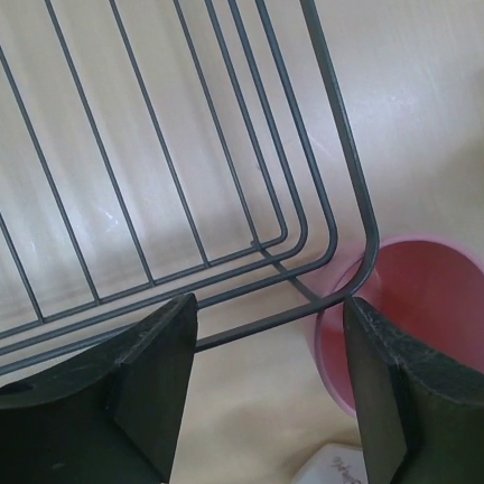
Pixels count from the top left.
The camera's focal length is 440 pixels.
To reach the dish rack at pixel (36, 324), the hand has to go left.
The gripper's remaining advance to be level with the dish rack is 44 mm.
